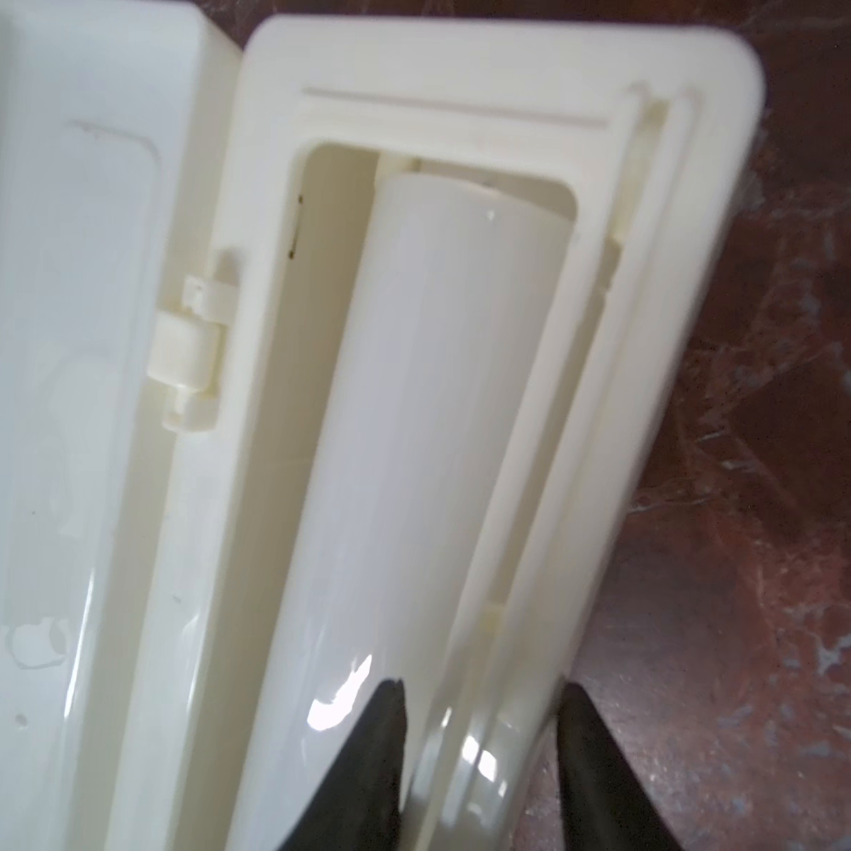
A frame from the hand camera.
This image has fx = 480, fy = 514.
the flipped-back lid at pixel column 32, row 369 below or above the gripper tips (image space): Above.
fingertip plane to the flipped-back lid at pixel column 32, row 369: 4.3 cm.
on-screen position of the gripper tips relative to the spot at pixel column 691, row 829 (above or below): Above.
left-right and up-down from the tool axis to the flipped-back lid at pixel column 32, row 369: Left by 10.5 cm, up by 4.9 cm.
